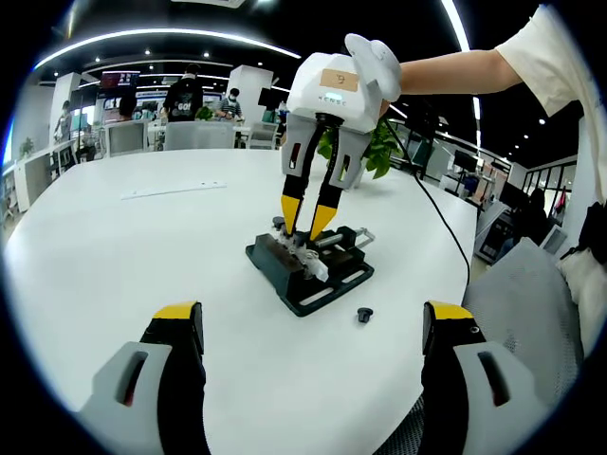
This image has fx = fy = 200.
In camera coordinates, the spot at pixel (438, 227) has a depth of 55 centimeters.
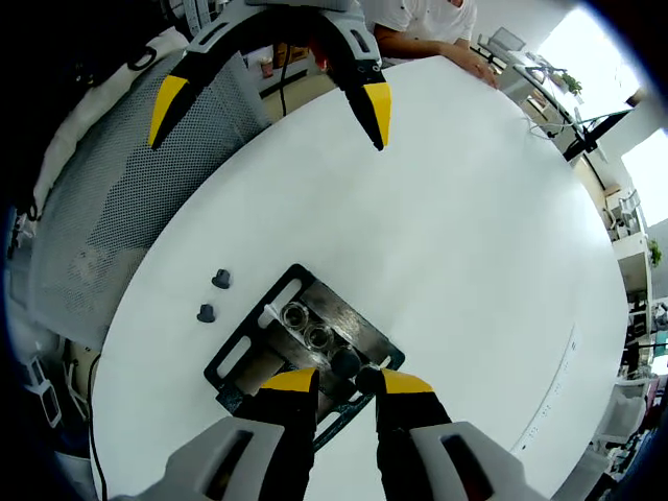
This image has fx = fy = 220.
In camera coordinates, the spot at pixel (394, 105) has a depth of 26 centimeters.
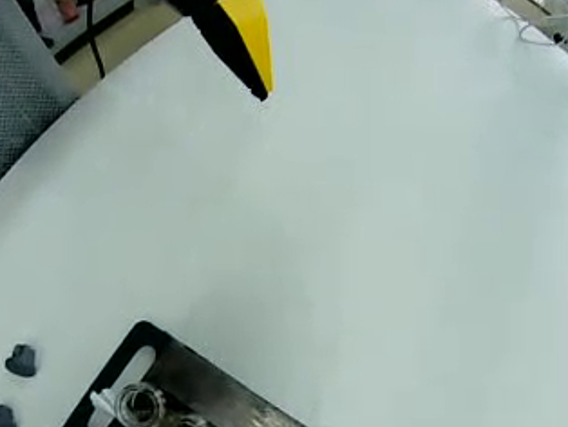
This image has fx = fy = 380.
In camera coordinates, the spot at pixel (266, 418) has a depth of 14 centimeters.
